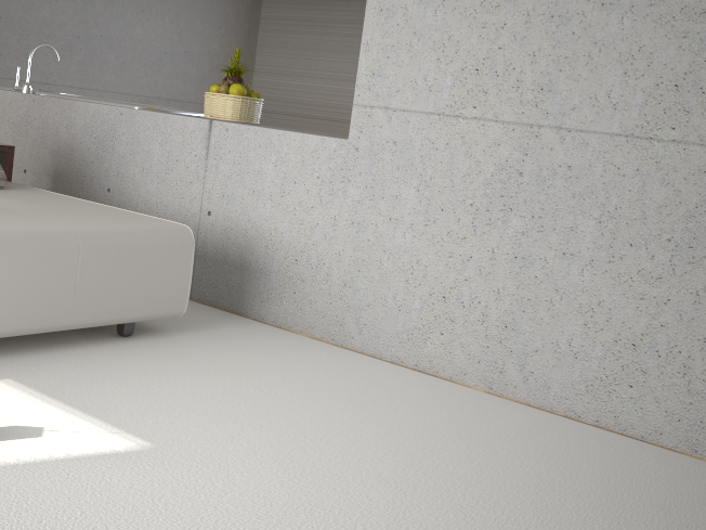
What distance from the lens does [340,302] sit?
15.6ft

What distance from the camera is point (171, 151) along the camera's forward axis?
541cm

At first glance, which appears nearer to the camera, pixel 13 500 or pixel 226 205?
pixel 13 500

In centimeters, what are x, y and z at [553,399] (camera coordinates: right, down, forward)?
(84, 56, 414)

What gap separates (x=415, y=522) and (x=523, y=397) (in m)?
1.55

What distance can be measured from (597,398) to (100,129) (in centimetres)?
337

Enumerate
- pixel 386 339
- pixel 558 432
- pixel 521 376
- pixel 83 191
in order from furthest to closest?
1. pixel 83 191
2. pixel 386 339
3. pixel 521 376
4. pixel 558 432

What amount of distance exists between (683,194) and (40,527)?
2.65 metres

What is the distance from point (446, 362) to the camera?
174 inches

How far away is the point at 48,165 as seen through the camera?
6.07m

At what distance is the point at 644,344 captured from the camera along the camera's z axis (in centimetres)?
390

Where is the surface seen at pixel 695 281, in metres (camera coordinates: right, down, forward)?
(1.31, 0.06, 3.78)

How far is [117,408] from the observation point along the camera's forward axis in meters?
3.37

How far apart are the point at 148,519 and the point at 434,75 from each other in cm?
258

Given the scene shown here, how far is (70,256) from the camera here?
3878mm

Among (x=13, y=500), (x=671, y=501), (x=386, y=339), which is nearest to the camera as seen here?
(x=13, y=500)

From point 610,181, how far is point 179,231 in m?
1.91

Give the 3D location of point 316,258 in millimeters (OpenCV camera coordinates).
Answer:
(-184, -34, 4832)

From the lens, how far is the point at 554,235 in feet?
13.4

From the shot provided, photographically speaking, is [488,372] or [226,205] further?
[226,205]

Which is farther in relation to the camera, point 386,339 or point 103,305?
point 386,339

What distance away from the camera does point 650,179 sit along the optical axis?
385 cm

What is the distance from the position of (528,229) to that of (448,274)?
0.45 m
